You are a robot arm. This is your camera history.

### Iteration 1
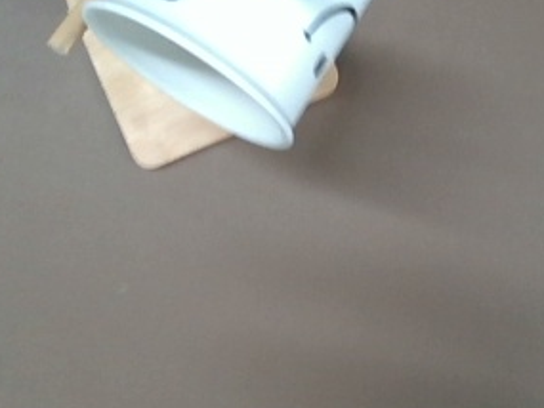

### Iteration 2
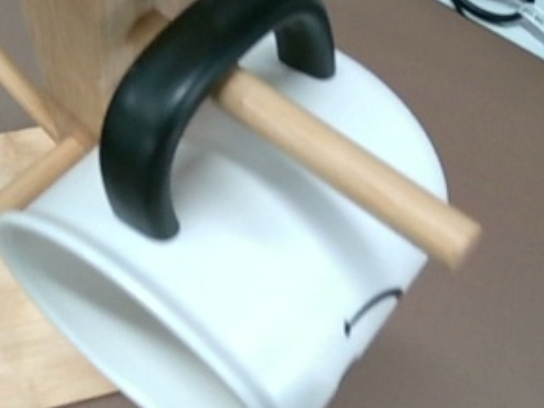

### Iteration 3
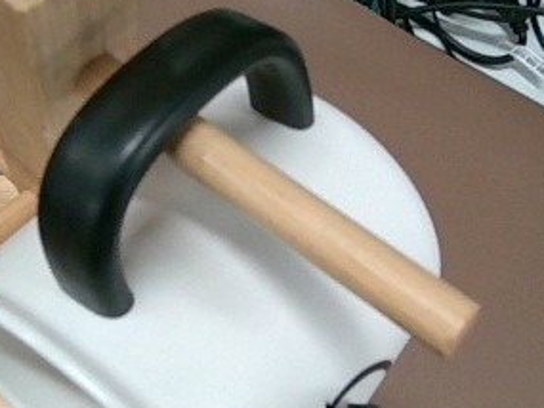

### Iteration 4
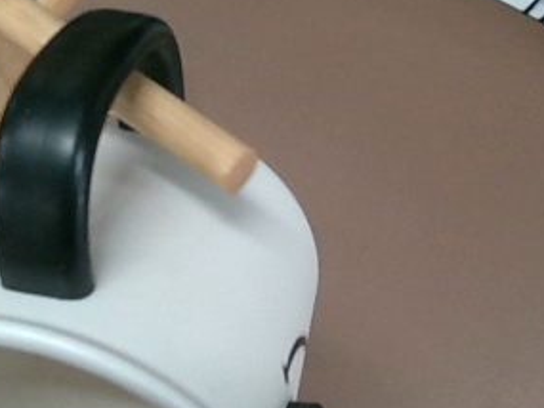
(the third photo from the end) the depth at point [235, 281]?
Around 15.9 centimeters.
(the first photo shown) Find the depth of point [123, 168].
Somewhere near 55.4 centimeters.
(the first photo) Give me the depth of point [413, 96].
Looks like 54.8 centimeters.
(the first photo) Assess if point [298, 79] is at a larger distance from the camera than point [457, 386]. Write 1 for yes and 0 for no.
0
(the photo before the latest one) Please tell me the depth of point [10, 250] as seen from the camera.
Around 15.2 centimeters.
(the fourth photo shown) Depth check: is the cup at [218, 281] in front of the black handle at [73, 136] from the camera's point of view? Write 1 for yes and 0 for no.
0
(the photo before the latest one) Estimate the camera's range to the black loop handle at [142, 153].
I'd estimate 11.5 centimeters.
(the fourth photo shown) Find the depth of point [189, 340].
13.3 centimeters or so.
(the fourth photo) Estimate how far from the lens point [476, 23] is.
Close to 53.4 centimeters.
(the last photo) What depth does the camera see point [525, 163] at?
The camera is 52.0 centimeters from point [525, 163].
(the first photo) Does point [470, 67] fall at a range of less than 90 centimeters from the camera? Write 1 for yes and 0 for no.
1
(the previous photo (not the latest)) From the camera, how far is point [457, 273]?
It's about 47.4 centimeters away.
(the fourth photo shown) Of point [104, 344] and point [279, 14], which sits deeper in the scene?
point [279, 14]
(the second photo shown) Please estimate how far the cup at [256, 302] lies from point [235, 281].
Straight line: 0.6 centimeters.
